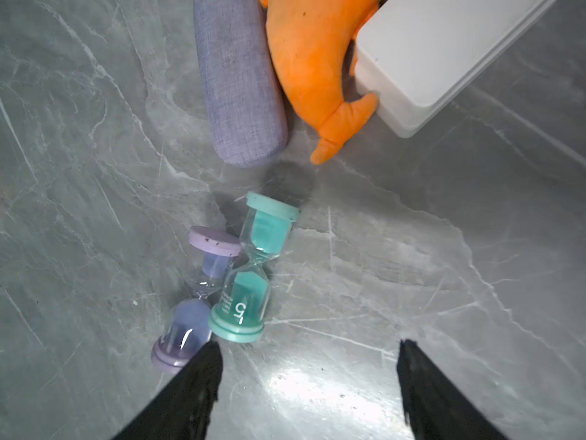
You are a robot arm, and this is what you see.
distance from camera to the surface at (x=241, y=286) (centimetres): 19.0
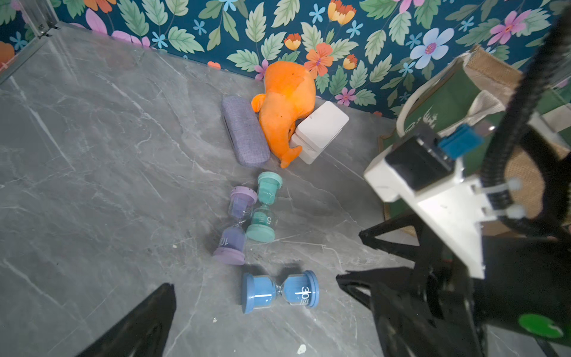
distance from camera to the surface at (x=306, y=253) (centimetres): 32.8
